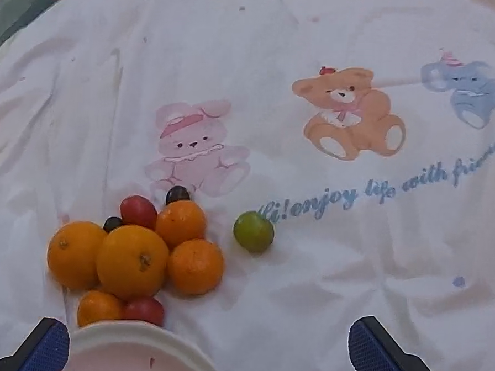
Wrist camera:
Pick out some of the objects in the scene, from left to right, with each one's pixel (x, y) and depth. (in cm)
1. orange fruit: [72, 252], 27.7 cm
2. orange fruit: [94, 306], 26.0 cm
3. orange fruit: [132, 260], 26.0 cm
4. red round fruit: [134, 210], 31.0 cm
5. red round fruit: [149, 310], 25.8 cm
6. dark purple grape: [178, 192], 32.5 cm
7. orange fruit: [180, 222], 28.4 cm
8. orange fruit: [195, 267], 26.0 cm
9. green round fruit: [251, 231], 26.5 cm

